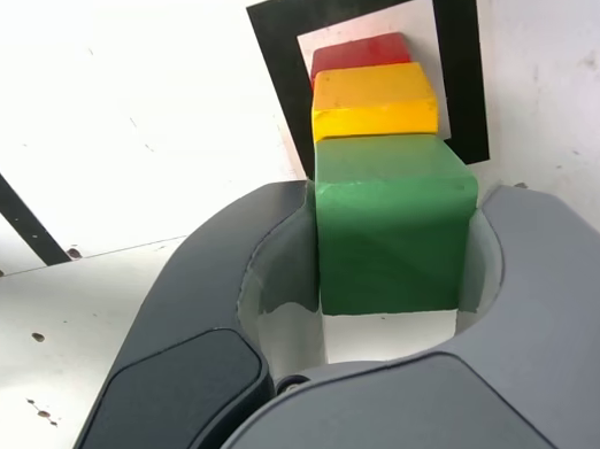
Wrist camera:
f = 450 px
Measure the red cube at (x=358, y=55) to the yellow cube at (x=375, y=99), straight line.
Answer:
The distance from the red cube at (x=358, y=55) to the yellow cube at (x=375, y=99) is 67 mm.
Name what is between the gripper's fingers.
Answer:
A green block
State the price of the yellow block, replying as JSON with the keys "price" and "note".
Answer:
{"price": null, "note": "The price can't be told from the photo."}
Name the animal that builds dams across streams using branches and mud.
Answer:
The beaver
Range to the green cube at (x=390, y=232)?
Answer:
From the lens, the green cube at (x=390, y=232) is about 104 mm away.
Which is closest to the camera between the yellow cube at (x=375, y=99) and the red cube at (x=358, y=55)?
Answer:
Of the yellow cube at (x=375, y=99) and the red cube at (x=358, y=55), the camera is closer to the yellow cube.
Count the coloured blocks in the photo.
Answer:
Three blocks
